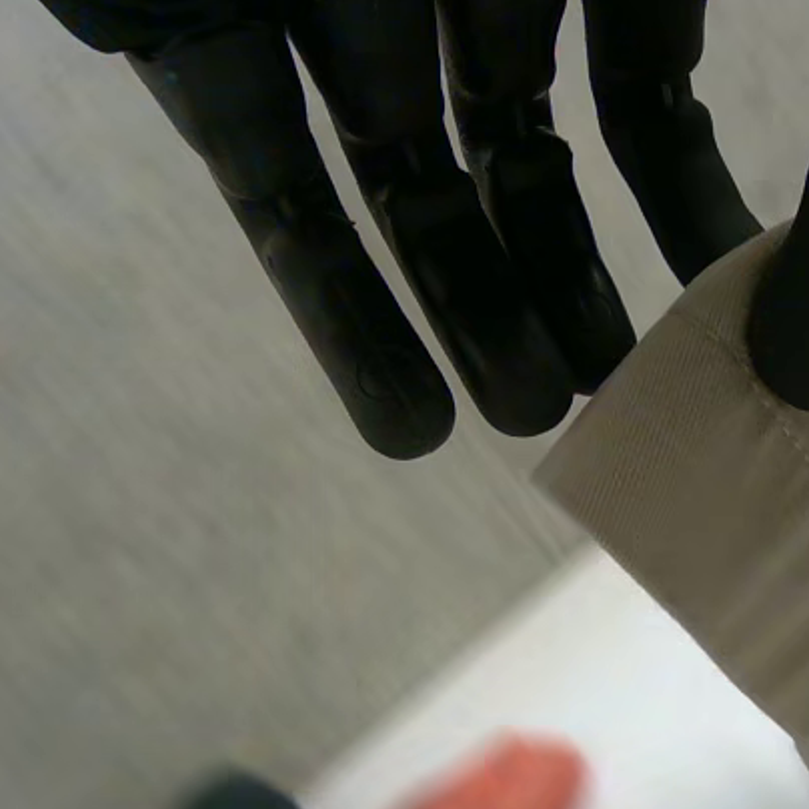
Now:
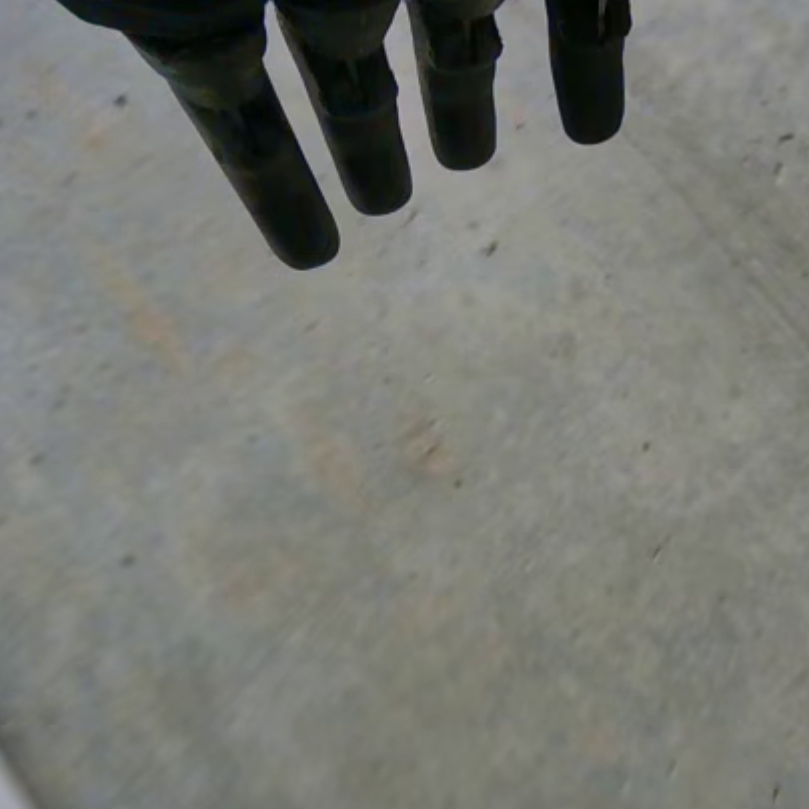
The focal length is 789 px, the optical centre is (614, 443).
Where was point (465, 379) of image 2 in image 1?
[64, 293]
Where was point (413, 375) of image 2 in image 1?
[9, 284]
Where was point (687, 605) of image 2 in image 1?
[257, 491]
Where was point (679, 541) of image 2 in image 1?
[254, 442]
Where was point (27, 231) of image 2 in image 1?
out of view
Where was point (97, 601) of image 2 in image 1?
out of view
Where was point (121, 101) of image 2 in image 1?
out of view
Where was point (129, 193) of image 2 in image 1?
out of view
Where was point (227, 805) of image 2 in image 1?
out of view
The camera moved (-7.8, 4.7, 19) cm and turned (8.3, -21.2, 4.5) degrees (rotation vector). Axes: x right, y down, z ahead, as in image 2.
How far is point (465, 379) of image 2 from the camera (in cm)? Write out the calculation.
In image 1: (64, 293)
Lens distortion: small
With the camera's turn undone = (64, 293) rotated by (-8.3, 21.2, -4.5) degrees = (422, 450)
Parallax in y = 450 − 379 = 71 px
Pixels from centre = 450 − 443 = 7 px
Depth = (focal length × move down − pixels from centre × move ahead) ÷ parallax = (789 × 4.7 − 7 × 19) ÷ 71 = (3708.3 − 133) ÷ 71 = 3575.3 ÷ 71 = 50.4 cm
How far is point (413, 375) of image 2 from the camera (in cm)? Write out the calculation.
In image 1: (9, 284)
Lens distortion: small
With the camera's turn undone = (9, 284) rotated by (-8.3, 21.2, -4.5) degrees = (384, 447)
Parallax in y = 447 − 375 = 72 px
Pixels from centre = 447 − 443 = 4 px
Depth = (focal length × move down − pixels from centre × move ahead) ÷ parallax = (789 × 4.7 − 4 × 19) ÷ 72 = (3708.3 − 76) ÷ 72 = 3632.3 ÷ 72 = 50.4 cm
